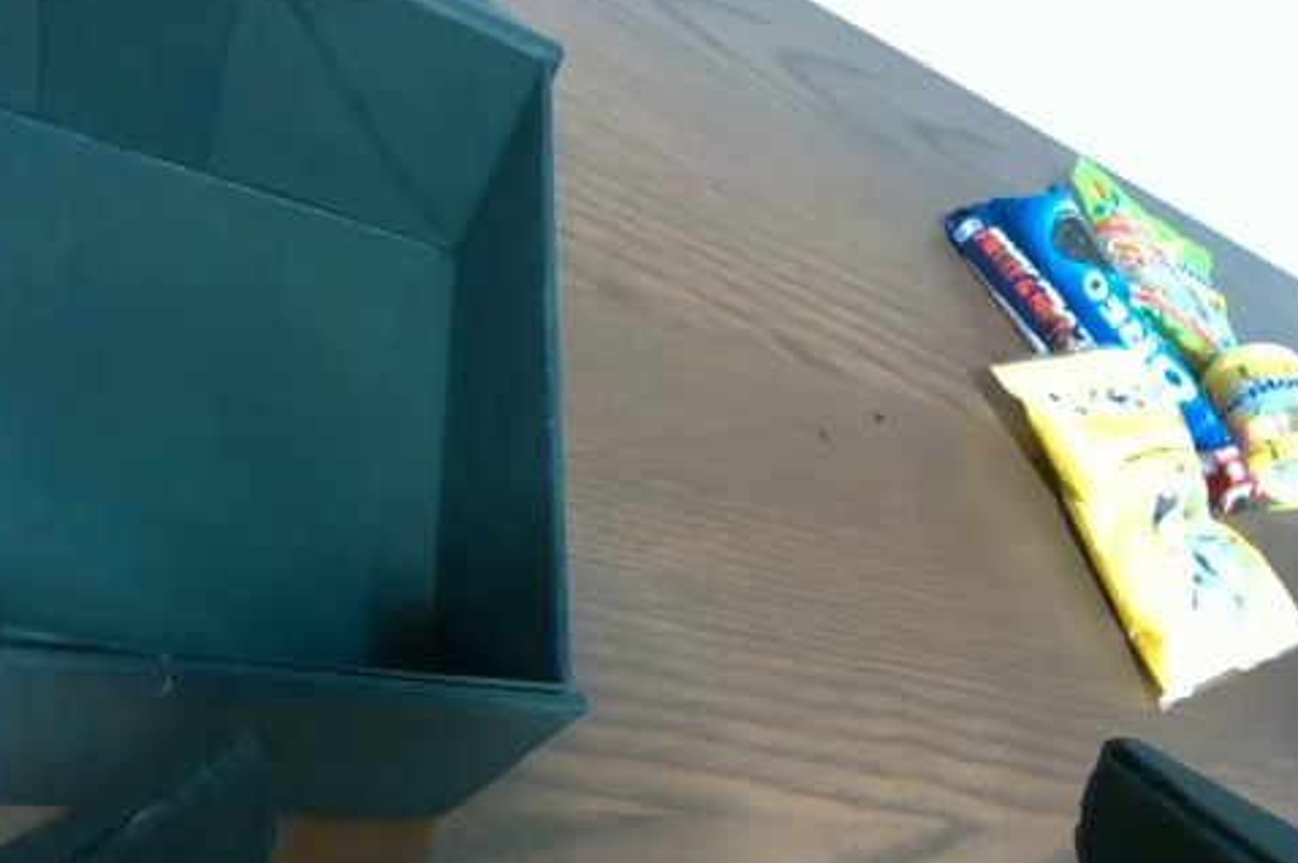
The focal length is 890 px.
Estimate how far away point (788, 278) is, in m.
0.388
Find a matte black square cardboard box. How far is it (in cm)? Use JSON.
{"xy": [177, 351], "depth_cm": 22.3}
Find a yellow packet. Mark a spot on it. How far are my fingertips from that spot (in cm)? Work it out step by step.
Where the fingertips would meet: at (659, 782), depth: about 9.5 cm
Yellow packet: at (1196, 590), depth: about 36.5 cm
Forward = object depth - fingertip depth = 36.5 - 9.5 = 27.0 cm
Right of the fingertips: about 22.1 cm
Down from the fingertips: about 1.6 cm
Total distance = sqrt(forward^2 + right^2 + down^2) = sqrt(27.0^2 + 22.1^2 + 1.6^2) = 34.9 cm
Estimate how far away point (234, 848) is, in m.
0.090
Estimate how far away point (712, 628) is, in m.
0.265
